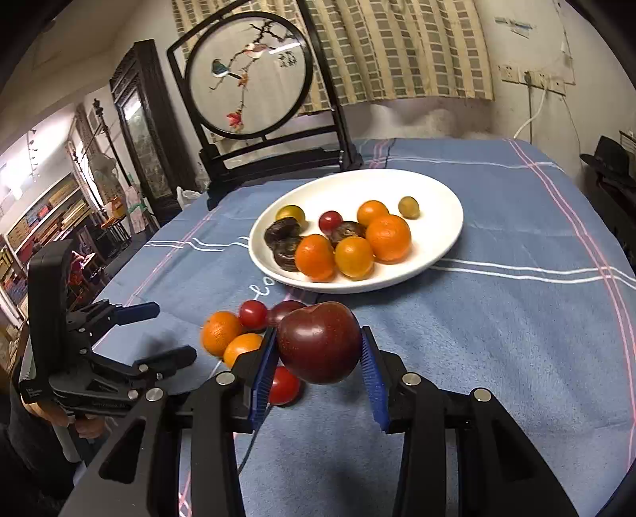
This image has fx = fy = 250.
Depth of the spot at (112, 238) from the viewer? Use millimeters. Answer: about 2460 mm
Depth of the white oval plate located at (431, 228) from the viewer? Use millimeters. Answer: about 256 mm
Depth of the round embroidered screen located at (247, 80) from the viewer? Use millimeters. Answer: about 367 mm
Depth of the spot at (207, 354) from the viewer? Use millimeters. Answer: about 214 mm
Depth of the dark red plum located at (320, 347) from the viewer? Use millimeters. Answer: about 100 mm
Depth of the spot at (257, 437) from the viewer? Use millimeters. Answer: about 143 mm
